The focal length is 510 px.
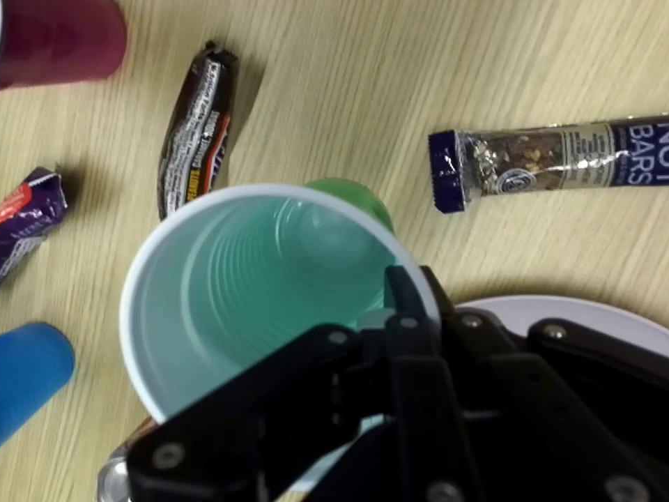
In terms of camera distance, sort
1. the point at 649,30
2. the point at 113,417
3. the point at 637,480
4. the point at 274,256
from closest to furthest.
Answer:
the point at 637,480 < the point at 274,256 < the point at 649,30 < the point at 113,417

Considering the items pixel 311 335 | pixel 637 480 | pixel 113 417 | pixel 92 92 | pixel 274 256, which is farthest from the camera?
pixel 113 417

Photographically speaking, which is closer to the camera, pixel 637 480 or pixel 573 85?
pixel 637 480

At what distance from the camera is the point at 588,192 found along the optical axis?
295mm

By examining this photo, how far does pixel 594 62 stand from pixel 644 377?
23.0 centimetres

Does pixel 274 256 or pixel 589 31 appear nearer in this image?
pixel 274 256

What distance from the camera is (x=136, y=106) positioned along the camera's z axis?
13.08 inches

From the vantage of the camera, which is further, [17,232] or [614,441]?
[17,232]

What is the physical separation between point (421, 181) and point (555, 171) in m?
0.073

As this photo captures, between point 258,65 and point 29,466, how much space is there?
38.2 cm

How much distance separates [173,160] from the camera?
0.999ft

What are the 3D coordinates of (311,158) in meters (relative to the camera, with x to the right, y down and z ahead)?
(-0.014, -0.058, 0.318)

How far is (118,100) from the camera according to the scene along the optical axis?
1.095 feet

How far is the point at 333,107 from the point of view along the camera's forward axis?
1.014 feet

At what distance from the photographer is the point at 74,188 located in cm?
35.5

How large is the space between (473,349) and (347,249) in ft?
0.445

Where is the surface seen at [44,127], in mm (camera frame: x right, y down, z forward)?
(-202, -86, 349)

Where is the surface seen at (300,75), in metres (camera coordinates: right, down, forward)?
(-0.021, -0.106, 0.308)

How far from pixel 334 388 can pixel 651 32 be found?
0.882 feet

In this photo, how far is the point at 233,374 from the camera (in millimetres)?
187

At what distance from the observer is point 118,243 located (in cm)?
35.9

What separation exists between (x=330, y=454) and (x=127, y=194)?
0.283 m

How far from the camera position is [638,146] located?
263mm
